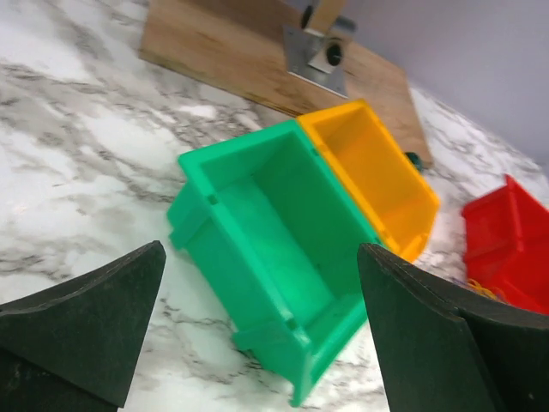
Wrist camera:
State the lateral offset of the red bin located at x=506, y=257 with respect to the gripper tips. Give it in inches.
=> From here, 11.4 in to the right.
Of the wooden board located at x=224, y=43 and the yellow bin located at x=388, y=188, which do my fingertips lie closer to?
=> The yellow bin is the closer one.
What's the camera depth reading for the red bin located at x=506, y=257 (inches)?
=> I'd estimate 16.1 in.
